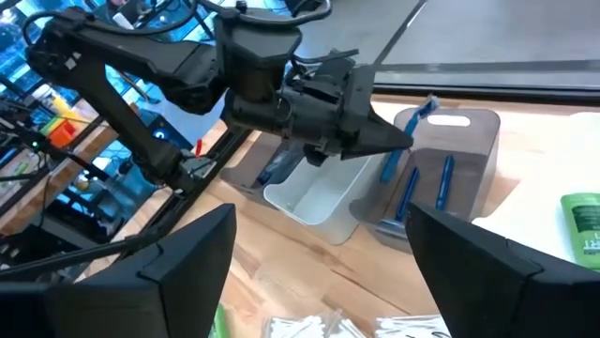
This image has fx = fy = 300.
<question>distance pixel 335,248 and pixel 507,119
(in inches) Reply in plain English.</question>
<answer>As the crow flies, pixel 335,248 to pixel 507,119 is 12.7 in.</answer>
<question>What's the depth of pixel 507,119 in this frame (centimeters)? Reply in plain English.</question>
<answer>Measured from the camera, pixel 507,119 is 45.5 cm away.</answer>
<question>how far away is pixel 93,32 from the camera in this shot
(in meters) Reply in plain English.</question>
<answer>In this image, the depth of pixel 93,32 is roughly 0.356 m.</answer>
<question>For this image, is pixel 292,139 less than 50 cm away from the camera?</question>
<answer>Yes</answer>
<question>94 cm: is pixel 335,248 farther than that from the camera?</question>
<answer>No</answer>
